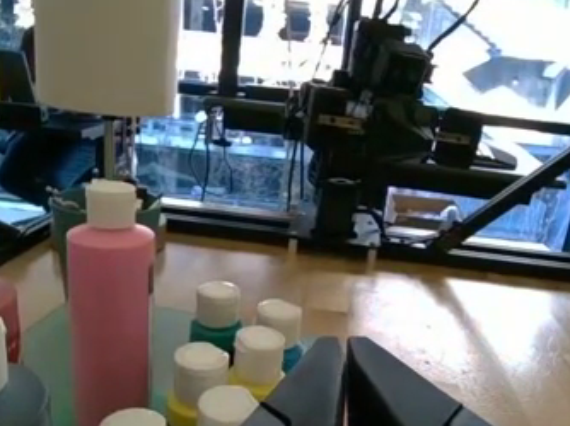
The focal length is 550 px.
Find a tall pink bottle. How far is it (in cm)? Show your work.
Position in the image: (110, 242)
Edge pixels: (70, 311), (149, 311)
Span in pixels = 149 − 70 = 79 px
True span ≈ 4.4 cm
Depth = focal length × true span / span in pixels = 550 × 4.4 / 79 = 30.6 cm
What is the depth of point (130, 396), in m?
0.342
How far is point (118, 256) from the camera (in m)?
0.306
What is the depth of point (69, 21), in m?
0.565
